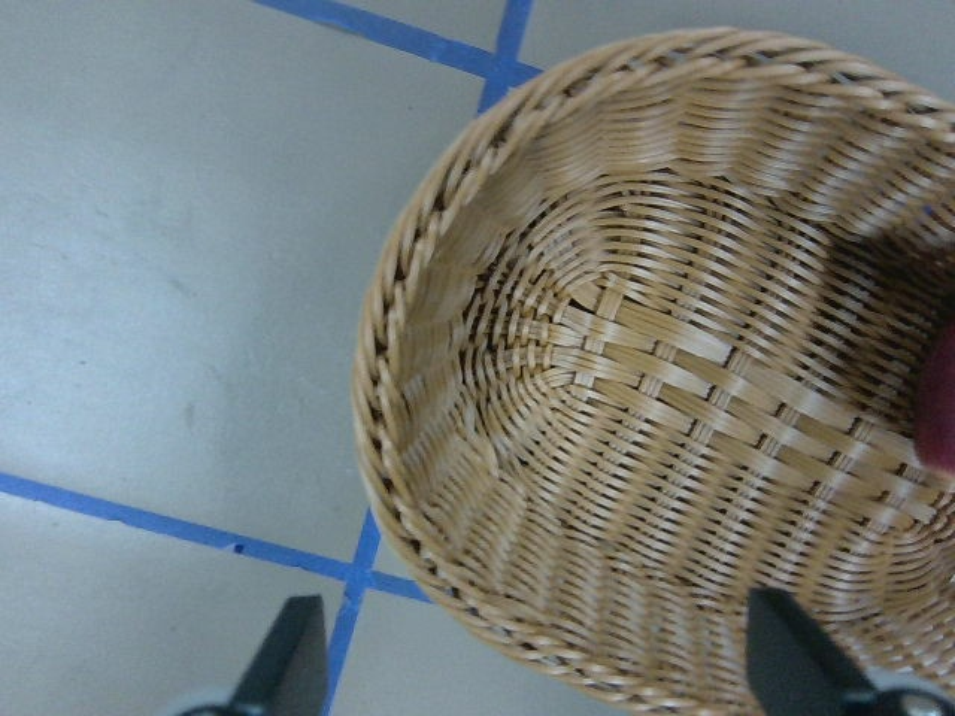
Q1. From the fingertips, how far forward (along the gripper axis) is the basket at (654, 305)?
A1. 14 centimeters

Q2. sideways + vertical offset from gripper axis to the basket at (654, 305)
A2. right: 6 centimeters and up: 6 centimeters

